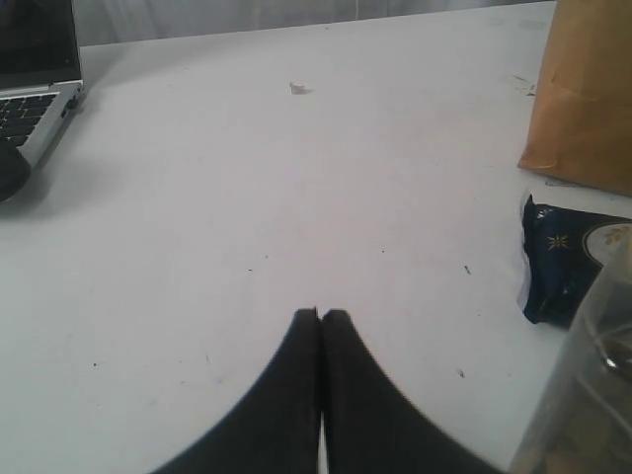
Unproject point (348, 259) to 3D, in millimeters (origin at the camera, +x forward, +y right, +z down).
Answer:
(324, 22, 30)

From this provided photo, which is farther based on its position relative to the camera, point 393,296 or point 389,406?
point 393,296

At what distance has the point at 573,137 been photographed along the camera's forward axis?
340 mm

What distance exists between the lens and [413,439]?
0.218 ft

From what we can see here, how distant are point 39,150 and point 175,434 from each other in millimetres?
324

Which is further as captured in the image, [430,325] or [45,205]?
[45,205]

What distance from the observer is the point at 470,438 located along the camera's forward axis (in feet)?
0.746

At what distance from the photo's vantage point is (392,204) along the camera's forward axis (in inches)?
14.37

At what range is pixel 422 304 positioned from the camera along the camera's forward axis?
0.951 ft

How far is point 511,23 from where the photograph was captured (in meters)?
0.635

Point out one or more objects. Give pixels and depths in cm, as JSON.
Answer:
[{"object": "laptop", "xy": [36, 70], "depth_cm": 55.3}]

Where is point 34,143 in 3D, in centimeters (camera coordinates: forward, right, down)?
(45.2, -25.9, -6.5)

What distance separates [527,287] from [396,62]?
0.369m

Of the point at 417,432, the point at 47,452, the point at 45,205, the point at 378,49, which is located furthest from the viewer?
the point at 378,49

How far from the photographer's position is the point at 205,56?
629 millimetres

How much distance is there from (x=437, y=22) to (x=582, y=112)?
38.6 centimetres

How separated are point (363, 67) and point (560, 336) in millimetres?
388

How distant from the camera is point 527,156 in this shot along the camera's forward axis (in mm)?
370
